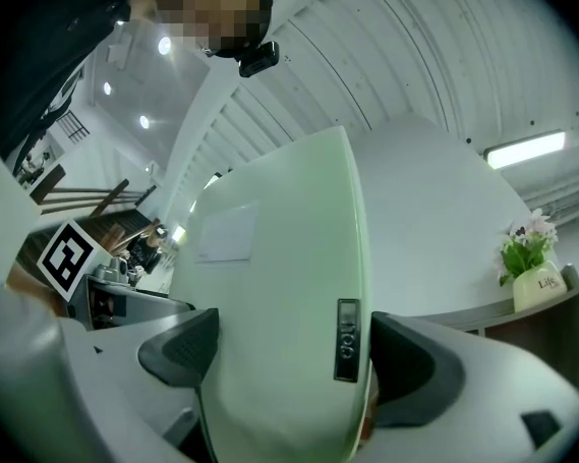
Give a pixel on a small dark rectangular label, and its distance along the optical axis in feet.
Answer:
347,341, 0.2 ft
